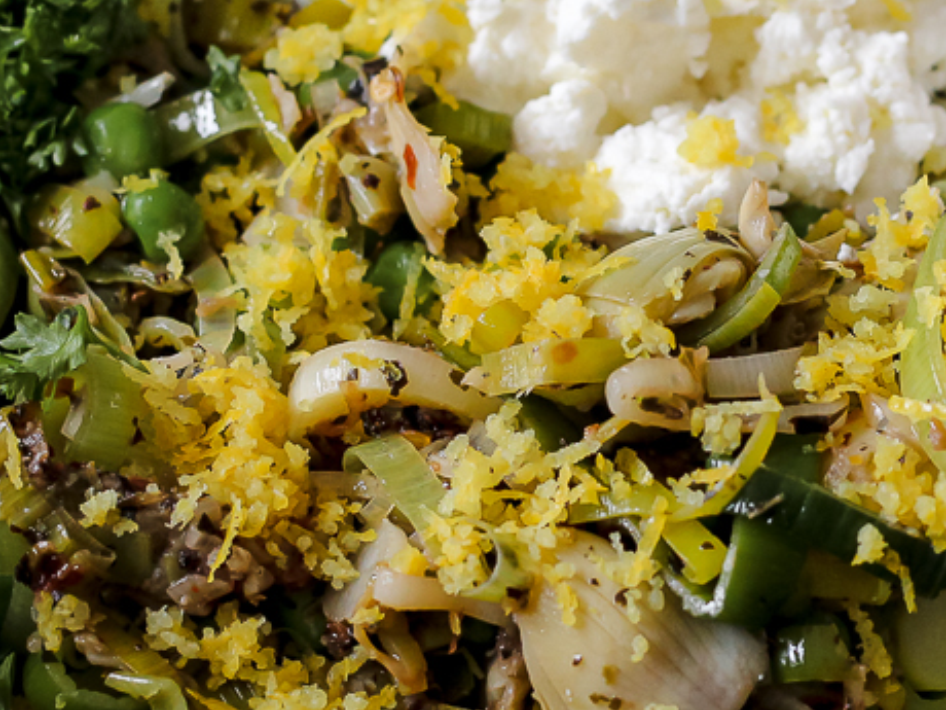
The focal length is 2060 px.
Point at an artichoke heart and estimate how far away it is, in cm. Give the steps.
Position in the image: (630, 653)
Opposite edges: (521, 608), (745, 698)
Size in the image = sqrt((745 - 521)^2 + (698 - 608)^2) = 241 px
Real size ≈ 2.5 cm
Distance from the camera = focal length * real size / size in the image = 2060 * 2.5 / 241 = 21.4 cm
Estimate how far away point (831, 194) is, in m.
0.25
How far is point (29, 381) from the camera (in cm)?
23.1
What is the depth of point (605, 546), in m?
0.22
